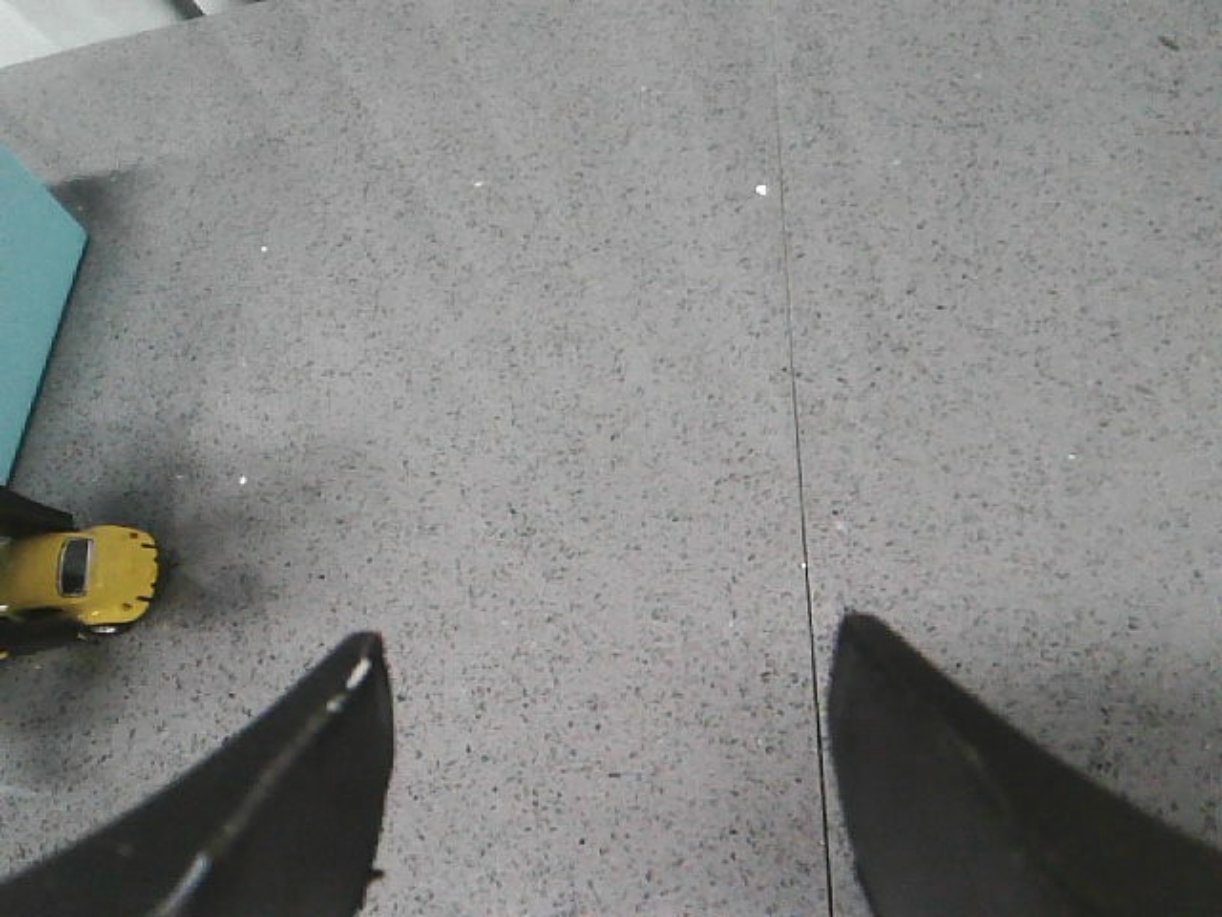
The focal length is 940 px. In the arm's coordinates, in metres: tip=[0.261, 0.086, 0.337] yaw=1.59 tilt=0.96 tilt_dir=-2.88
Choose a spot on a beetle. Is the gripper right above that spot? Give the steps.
Beetle: pixel (75, 572)
Spot straight below the gripper: (866, 892)
Offset right in the picture: about -0.300 m
Offset up in the picture: about 0.131 m
Picture right, in the arm's axes = (cos(yaw), sin(yaw)) = (cos(1.59), sin(1.59)) = (-0.019, 1.000)
Picture up, in the arm's axes = (-sin(yaw), cos(yaw)) = (-1.000, -0.019)
Move = offset right * picture right + offset up * picture up = -0.300 * (-0.019, 1.000) + 0.131 * (-1.000, -0.019) = (-0.125, -0.302) m
New position = tip + move = (0.261, 0.086) + (-0.125, -0.302) = (0.136, -0.216) m
Length of the move = sqrt((-0.125)^2 + (-0.302)^2) = 0.327 m
Lined up (within 0.02 m)? 0.327 >= 0.02, so no
